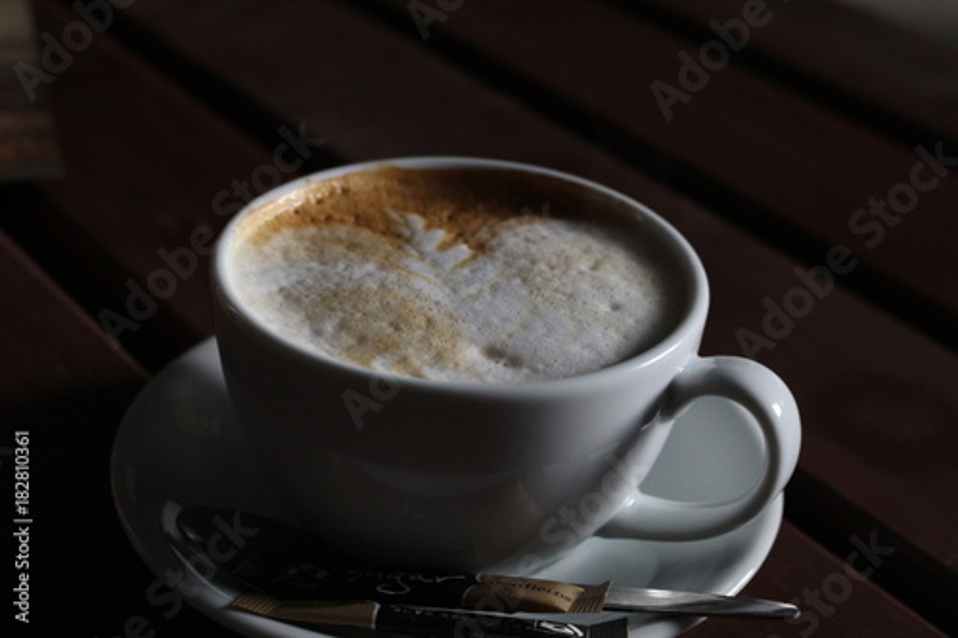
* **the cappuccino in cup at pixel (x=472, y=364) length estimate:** 0.13 meters.
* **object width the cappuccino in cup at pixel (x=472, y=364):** 0.09 meters.
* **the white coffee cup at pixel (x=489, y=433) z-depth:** 0.36 meters.
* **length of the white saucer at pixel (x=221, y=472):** 0.15 meters.
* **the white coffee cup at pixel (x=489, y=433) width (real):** 0.12 meters.
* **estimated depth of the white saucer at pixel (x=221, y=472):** 0.42 meters.
